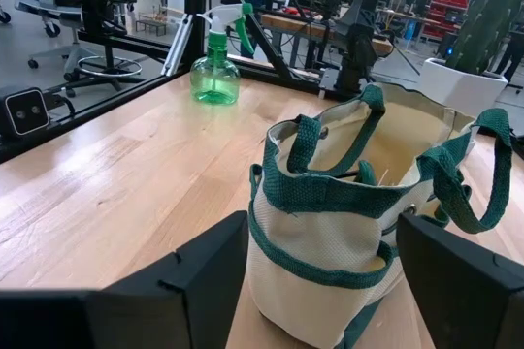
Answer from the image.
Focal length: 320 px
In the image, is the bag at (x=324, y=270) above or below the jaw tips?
In the image, the bag at (x=324, y=270) is below the jaw tips.
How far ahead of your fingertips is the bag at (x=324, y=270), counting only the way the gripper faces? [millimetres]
21 millimetres along the approach axis.
